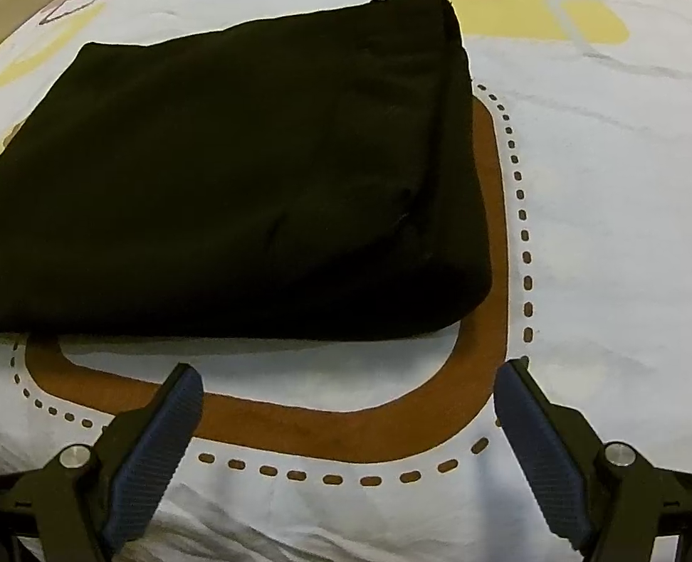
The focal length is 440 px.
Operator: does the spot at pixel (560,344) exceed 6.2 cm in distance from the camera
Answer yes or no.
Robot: yes
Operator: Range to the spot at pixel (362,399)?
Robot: 14.5 cm
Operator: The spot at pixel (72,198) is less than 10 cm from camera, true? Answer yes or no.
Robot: no
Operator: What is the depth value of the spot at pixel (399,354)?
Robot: 15.1 cm
